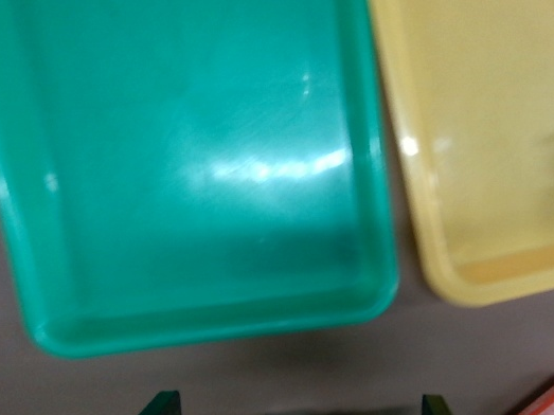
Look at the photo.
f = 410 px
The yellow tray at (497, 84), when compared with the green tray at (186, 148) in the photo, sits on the right.
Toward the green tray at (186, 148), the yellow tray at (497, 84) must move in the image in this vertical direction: down.
